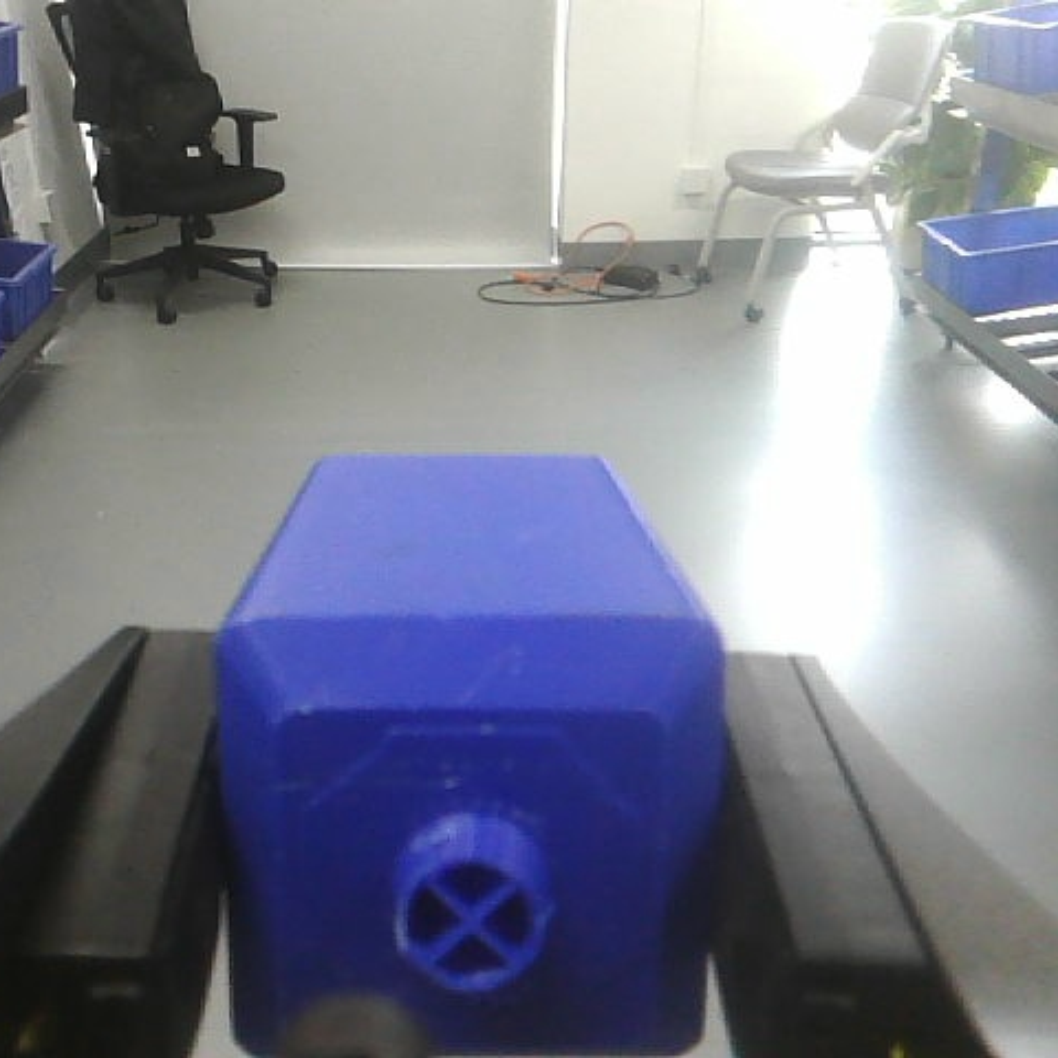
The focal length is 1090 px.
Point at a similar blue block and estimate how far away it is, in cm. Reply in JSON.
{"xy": [474, 563], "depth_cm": 9.9}
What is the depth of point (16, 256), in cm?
271.7
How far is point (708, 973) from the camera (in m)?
0.098
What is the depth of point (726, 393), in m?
2.794
